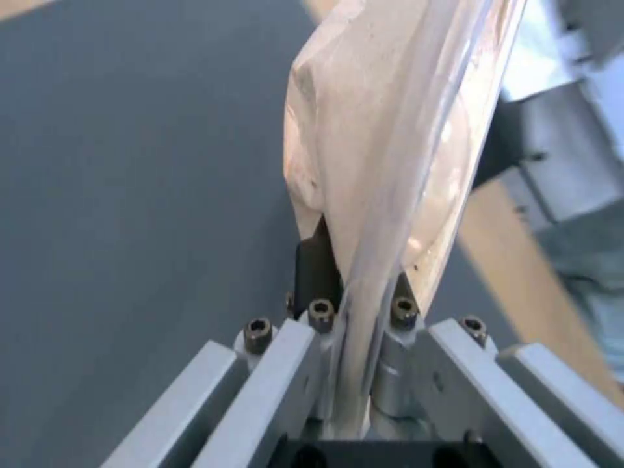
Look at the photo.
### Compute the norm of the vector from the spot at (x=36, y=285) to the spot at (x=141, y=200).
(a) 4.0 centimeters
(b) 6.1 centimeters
b

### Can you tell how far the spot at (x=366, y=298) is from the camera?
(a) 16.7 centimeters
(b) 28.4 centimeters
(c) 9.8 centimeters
c

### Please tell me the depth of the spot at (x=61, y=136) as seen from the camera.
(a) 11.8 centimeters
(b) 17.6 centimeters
b

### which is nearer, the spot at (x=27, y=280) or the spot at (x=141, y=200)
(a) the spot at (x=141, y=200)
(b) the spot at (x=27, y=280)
b

